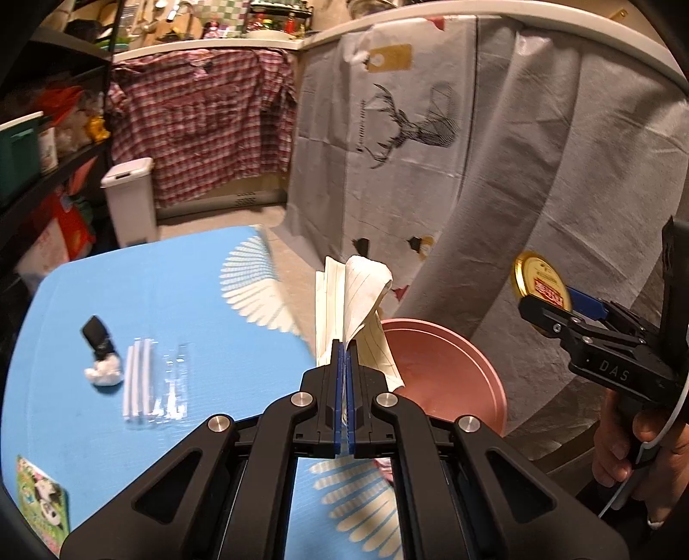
Question: Camera-wise, point column 452, row 436 or the blue table near column 151, row 280, which is closer?
Answer: Point column 452, row 436.

Question: Which sits further from the lens, point column 350, row 147 or point column 532, row 135?
Answer: Point column 350, row 147.

Question: Need to know how much deeper point column 221, row 235 is than point column 535, row 127. Roughly is fine.
Answer: Approx. 19 cm.

Question: Point column 537, row 396 closer than point column 513, row 374? Write 1 for yes and 0 for no.
Answer: 1

Question: Distance of the blue table near column 151, row 280 relative to point column 537, row 396? Roughly is fine.
Answer: Approx. 60 cm.

Question: Taking depth into account, what's the distance between point column 350, row 147 and point column 535, row 127? Roughly is fine.
Answer: Approx. 42 cm.

